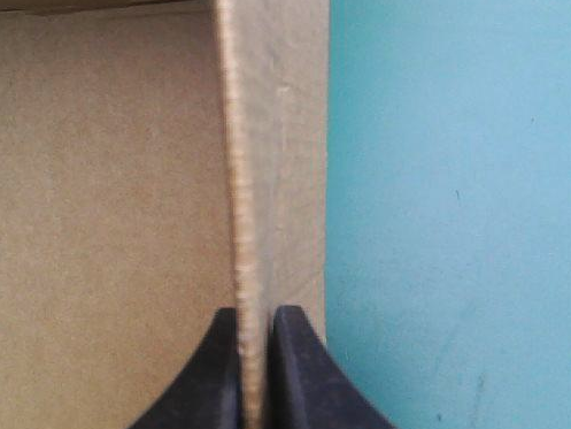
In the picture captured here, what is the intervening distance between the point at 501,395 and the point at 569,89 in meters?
0.25

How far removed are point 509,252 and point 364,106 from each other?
17.2 cm

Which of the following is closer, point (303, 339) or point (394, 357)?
point (303, 339)

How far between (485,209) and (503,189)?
0.02 meters

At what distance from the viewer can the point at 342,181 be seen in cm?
48.7

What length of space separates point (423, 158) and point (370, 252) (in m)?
0.09

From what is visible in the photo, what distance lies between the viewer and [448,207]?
46.2 cm

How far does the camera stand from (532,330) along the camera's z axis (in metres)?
0.42

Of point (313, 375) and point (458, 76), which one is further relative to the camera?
point (458, 76)

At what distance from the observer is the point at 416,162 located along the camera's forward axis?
0.48 meters

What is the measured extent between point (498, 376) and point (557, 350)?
4.5 cm

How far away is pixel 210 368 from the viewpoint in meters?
0.09

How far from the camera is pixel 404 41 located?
1.720 feet

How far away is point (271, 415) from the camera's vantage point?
106 mm

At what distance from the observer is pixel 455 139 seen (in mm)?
481

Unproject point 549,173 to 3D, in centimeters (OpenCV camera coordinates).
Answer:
(20.5, -3.3, 45.7)

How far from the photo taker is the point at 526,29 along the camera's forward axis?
1.657 ft

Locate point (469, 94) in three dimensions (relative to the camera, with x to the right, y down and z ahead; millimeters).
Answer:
(156, -102, 493)

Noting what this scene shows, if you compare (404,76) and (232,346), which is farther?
(404,76)

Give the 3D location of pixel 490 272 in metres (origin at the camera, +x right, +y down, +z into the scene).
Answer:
(0.152, 0.043, 0.438)

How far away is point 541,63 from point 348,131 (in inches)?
6.63
